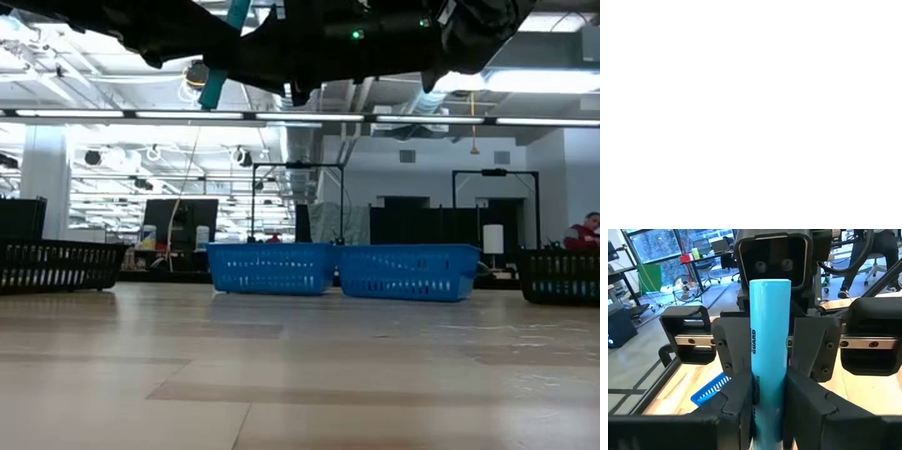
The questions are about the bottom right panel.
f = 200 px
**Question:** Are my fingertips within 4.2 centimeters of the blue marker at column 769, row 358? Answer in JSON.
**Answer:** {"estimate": true}

